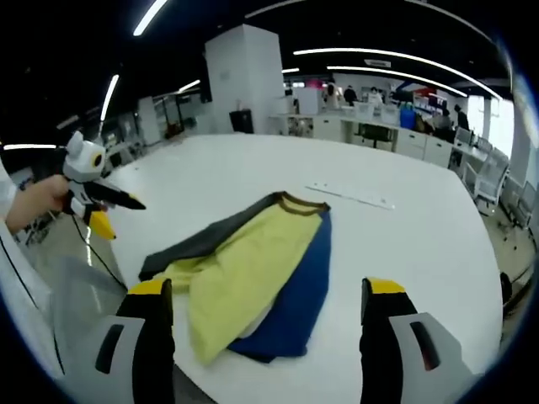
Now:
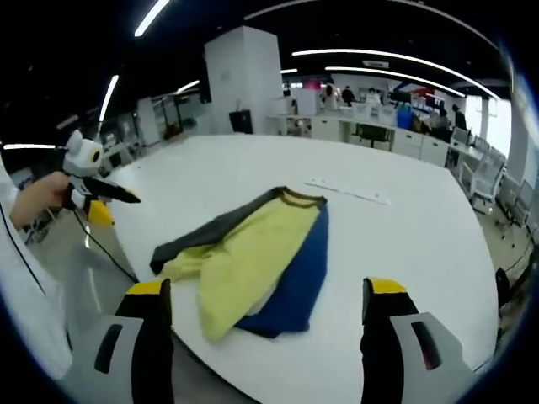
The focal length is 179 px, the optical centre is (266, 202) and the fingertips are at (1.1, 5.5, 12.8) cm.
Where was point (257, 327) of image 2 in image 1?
[251, 351]
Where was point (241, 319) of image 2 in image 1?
[234, 341]
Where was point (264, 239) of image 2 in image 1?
[261, 250]
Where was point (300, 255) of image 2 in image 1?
[299, 269]
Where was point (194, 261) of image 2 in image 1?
[185, 274]
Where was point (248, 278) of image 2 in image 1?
[242, 295]
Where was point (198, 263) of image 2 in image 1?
[189, 276]
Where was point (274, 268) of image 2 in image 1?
[271, 285]
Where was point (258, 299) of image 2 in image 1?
[252, 319]
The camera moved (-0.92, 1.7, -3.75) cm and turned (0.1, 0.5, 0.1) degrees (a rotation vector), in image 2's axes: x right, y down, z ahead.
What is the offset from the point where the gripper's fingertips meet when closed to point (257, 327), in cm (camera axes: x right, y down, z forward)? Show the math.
Match in image 1: (251, 351)
Lens distortion: too large to triangulate
Depth by eye ≈ 21.9 cm
Right of the camera ≈ -1.3 cm
Down from the camera ≈ 18.7 cm
Offset = (right, down, depth) - fingertips = (-1.3, 18.7, 21.9) - (1.1, 5.5, 12.8) = (-2.4, 13.2, 9.1) cm
Would the fingertips close on that exact spot? no
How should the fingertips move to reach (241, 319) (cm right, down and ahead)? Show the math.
Match in image 1: (234, 341)
Lens distortion: too large to triangulate
Depth by eye ≈ 23.0 cm
Right of the camera ≈ -3.8 cm
Down from the camera ≈ 18.0 cm
Offset = (right, down, depth) - fingertips = (-3.8, 18.0, 23.0) - (1.1, 5.5, 12.8) = (-4.9, 12.5, 10.2) cm
Would the fingertips close on that exact spot? no
